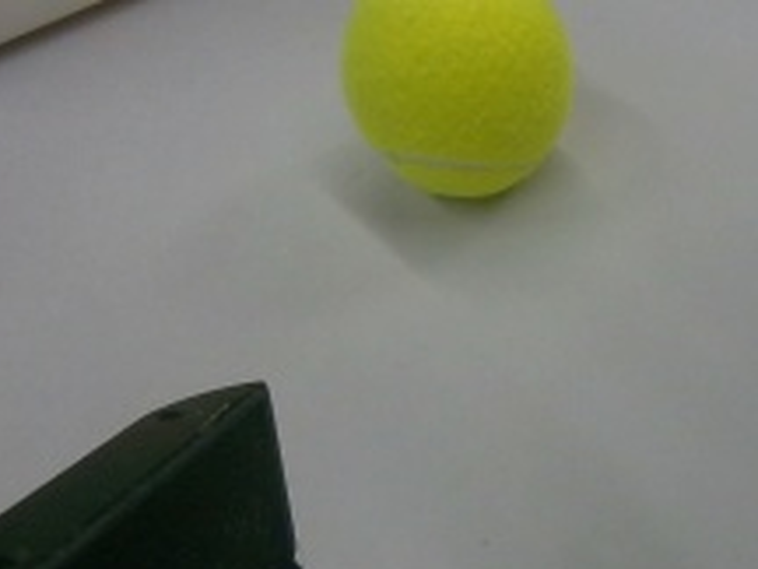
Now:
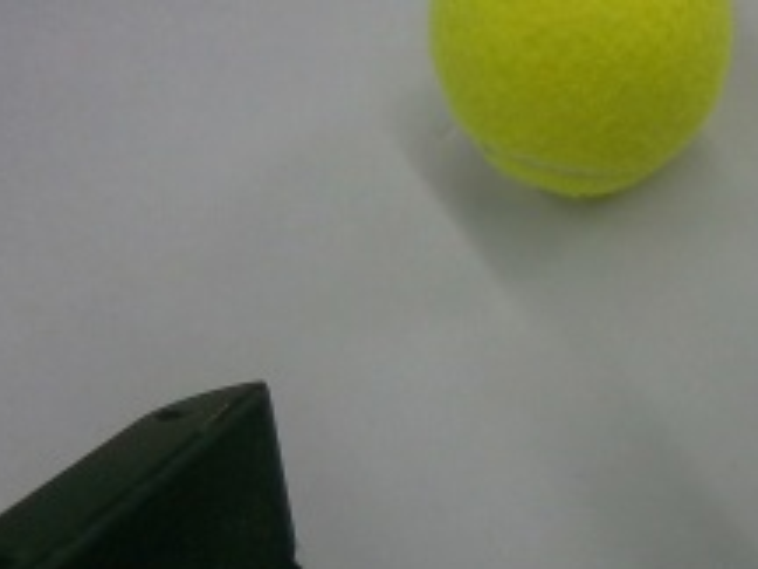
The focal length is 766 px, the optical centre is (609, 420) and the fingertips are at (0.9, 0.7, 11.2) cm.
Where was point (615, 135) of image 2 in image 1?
[491, 127]
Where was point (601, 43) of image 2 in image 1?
[471, 56]
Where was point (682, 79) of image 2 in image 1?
[535, 83]
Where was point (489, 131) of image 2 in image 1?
[394, 138]
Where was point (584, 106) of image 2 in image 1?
[464, 105]
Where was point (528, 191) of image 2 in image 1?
[429, 200]
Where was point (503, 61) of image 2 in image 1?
[400, 77]
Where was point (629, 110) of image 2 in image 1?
[499, 106]
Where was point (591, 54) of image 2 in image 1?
[464, 63]
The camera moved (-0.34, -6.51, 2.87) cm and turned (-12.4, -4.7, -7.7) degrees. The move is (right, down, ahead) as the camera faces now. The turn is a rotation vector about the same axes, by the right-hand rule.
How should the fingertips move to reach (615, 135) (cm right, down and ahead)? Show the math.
In image 1: (491, 127)
Lens distortion: small
Without the rotation = (491, 127) rotated by (12.4, 4.7, 7.7) degrees = (601, -91)
Parallax in y = -91 − 135 = -226 px
Pixels from centre = -91 − 420 = -511 px
Depth = (focal length × move down − pixels from centre × move ahead) / parallax = (766 × (-6.51) − (-511) × 2.87) / (-226) = (-4986.66 − (-1466.57)) / (-226) = -3520.09 / (-226) = 15.6 cm
Right of the camera = (x − centre x) × depth / focal length = (615 − 609) × 15.6 / 766 = 0.1 cm
Down from the camera = (y − centre y) × depth / focal length = (135 − 420) × 15.6 / 766 = -5.8 cm
From the fingertips = (right, down, depth) − fingertips = (0.1, -5.8, 15.6) − (0.9, 0.7, 11.2) = (-0.8, -6.5, 4.4) cm
If I closed now, would that point be between the fingertips? no
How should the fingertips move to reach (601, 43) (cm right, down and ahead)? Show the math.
In image 1: (471, 56)
Lens distortion: small
Without the rotation = (471, 56) rotated by (12.4, 4.7, 7.7) degrees = (589, -183)
Parallax in y = -183 − 43 = -226 px
Pixels from centre = -183 − 420 = -603 px
Depth = (focal length × move down − pixels from centre × move ahead) / parallax = (766 × (-6.51) − (-603) × 2.87) / (-226) = (-4986.66 − (-1730.61)) / (-226) = -3256.05 / (-226) = 14.4 cm
Right of the camera = (x − centre x) × depth / focal length = (601 − 609) × 14.4 / 766 = -0.2 cm
Down from the camera = (y − centre y) × depth / focal length = (43 − 420) × 14.4 / 766 = -7.1 cm
From the fingertips = (right, down, depth) − fingertips = (-0.2, -7.1, 14.4) − (0.9, 0.7, 11.2) = (-1.1, -7.8, 3.2) cm
If I closed now, would that point be between the fingertips? no
